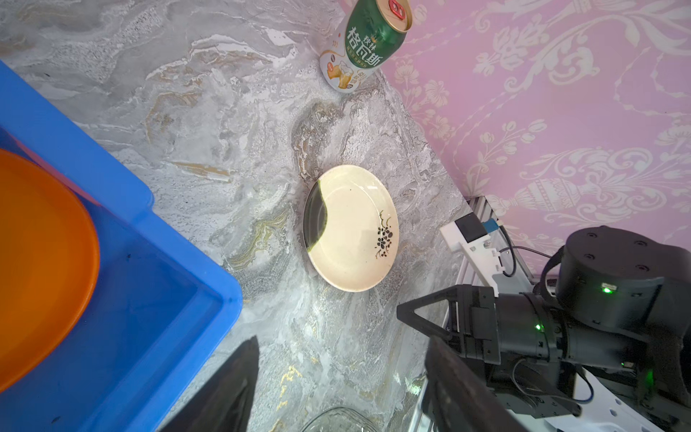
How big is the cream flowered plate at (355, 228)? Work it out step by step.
True size ≈ 15.1 cm
Edge pixels: (351, 165), (351, 291)
Size in the image = 291 - 165 = 126 px
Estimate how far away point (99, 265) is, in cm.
16.7
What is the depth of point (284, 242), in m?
0.274
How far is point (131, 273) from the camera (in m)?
0.192
